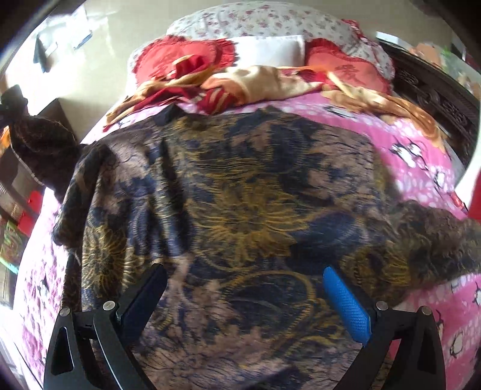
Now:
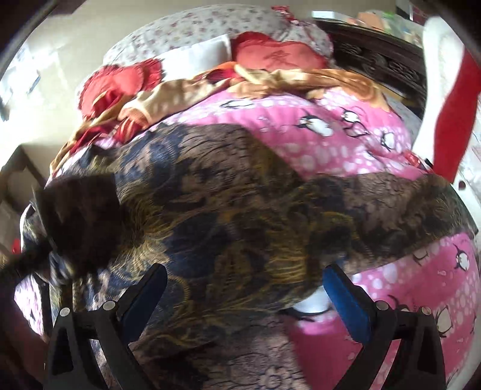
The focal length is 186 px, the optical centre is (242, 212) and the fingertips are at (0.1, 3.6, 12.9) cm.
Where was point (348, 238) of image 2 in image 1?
[426, 257]
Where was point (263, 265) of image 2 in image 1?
[381, 269]
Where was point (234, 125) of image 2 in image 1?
[364, 137]
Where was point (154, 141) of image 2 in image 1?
[274, 122]
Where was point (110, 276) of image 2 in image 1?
[194, 261]
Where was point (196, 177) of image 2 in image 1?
[325, 174]
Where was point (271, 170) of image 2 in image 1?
[386, 187]
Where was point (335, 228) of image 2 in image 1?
[421, 248]
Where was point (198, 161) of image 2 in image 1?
[329, 159]
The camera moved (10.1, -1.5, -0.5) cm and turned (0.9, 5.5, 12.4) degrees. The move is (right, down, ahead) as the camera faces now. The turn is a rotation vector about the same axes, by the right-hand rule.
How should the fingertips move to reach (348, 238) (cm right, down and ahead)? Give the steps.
Match in image 1: (426, 257)
Lens distortion: too large to triangulate
Depth by eye ~ 14.5 cm
Right of the camera ~ 9.5 cm
Down from the camera ~ 2.3 cm
From the fingertips = (right, down, depth) - fingertips = (9.5, 2.3, 14.5) - (0.1, 3.6, 12.9) = (9.4, -1.3, 1.6) cm
Would closing now pinch that exact spot? no
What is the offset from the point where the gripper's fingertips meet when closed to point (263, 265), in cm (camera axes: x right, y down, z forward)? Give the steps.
Match in image 1: (381, 269)
Lens distortion: too large to triangulate
Depth by eye ~ 13.7 cm
Right of the camera ~ 1.7 cm
Down from the camera ~ 4.0 cm
From the fingertips = (right, down, depth) - fingertips = (1.7, 4.0, 13.7) - (0.1, 3.6, 12.9) = (1.6, 0.4, 0.8) cm
Would closing now pinch that exact spot? maybe
